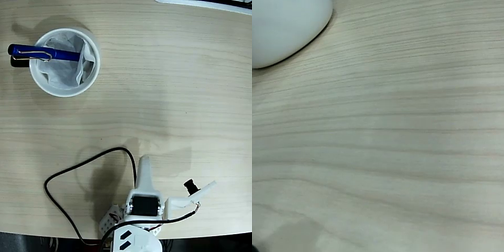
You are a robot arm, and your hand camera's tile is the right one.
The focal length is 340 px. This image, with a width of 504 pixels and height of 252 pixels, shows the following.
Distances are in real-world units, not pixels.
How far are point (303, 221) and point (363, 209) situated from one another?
16mm

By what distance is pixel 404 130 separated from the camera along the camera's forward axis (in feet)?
0.267

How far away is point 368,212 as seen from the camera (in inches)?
2.74

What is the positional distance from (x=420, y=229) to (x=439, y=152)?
18mm

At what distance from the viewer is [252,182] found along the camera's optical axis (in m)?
0.093

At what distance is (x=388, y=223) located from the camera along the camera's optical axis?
65mm

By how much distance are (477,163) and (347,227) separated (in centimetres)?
3.0

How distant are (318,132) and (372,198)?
3.2 centimetres

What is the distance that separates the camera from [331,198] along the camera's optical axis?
3.00 inches

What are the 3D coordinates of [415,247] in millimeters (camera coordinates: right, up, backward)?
(7, -23, -59)

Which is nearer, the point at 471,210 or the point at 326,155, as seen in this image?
the point at 471,210

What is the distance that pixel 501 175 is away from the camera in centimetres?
6.2

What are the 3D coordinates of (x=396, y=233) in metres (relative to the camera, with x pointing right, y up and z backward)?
(0.004, -0.021, -0.063)

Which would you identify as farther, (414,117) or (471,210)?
(414,117)

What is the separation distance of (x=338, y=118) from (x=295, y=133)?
0.015m

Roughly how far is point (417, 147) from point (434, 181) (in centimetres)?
1.1

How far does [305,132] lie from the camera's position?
3.87 inches

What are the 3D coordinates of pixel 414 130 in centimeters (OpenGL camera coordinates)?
(0.9, -0.1, -8.0)

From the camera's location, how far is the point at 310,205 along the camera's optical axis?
0.078 metres

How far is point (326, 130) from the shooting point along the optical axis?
0.095 meters
